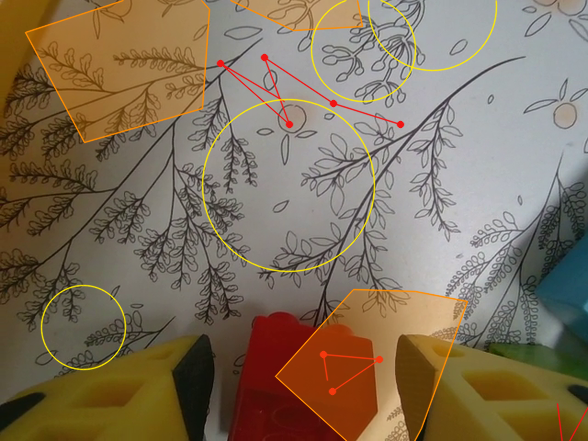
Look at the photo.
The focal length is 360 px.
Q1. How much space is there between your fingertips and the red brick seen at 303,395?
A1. I estimate 1.4 centimeters.

